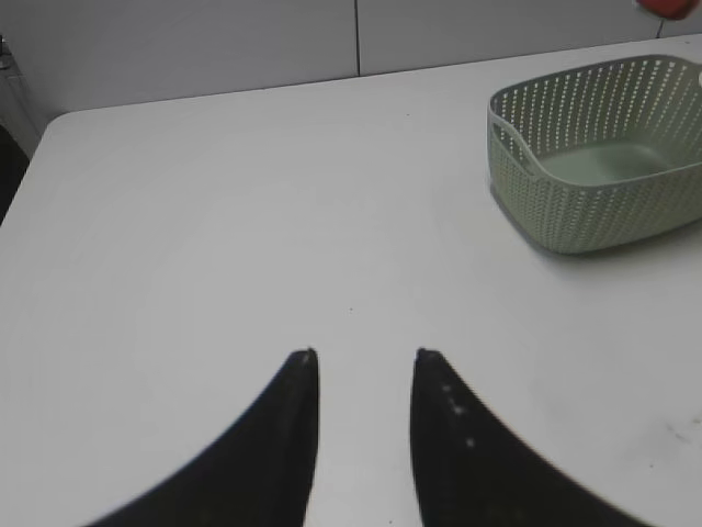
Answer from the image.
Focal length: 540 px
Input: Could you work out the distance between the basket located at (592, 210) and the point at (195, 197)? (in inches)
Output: about 13.9 inches
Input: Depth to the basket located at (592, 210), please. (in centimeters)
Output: about 39.1 centimeters
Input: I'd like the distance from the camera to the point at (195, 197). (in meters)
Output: about 0.525 meters
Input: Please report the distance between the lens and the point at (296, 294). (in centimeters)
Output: about 43.1 centimeters
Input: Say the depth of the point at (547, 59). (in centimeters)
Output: about 70.2 centimeters
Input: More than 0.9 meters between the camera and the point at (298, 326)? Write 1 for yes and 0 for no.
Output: 0
